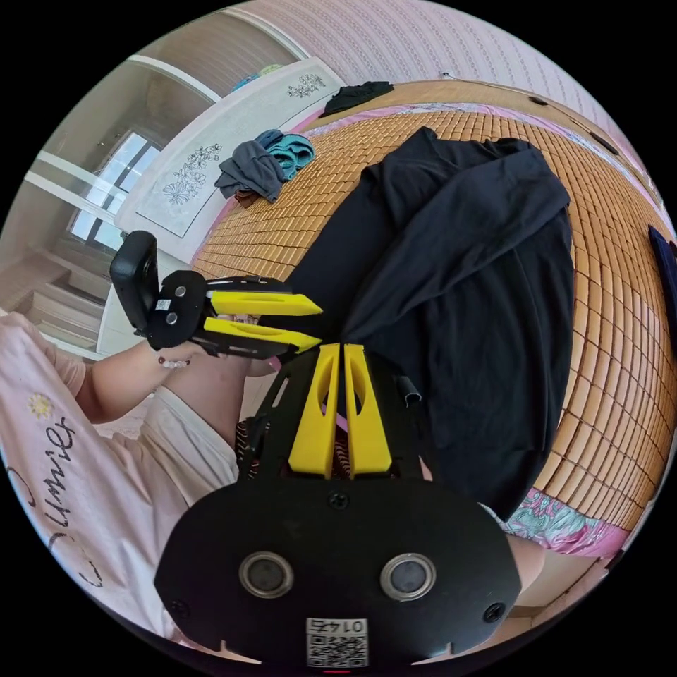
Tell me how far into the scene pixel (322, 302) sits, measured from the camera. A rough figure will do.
244 mm.
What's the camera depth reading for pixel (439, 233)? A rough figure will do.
179 mm.
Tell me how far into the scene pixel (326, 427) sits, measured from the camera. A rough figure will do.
70 mm.
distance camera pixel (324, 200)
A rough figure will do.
323 mm.
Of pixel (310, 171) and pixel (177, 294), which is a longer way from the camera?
Pixel (310, 171).
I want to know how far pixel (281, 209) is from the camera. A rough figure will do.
392 mm.
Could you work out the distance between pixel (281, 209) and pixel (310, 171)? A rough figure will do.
154 mm.
